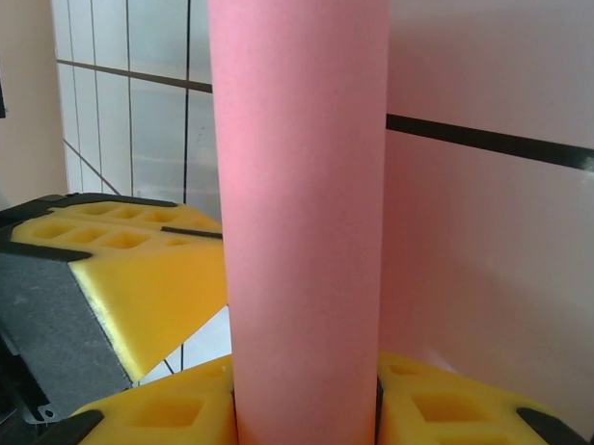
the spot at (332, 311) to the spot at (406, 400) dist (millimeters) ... 27
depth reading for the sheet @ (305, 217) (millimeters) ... 49
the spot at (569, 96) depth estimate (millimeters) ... 71
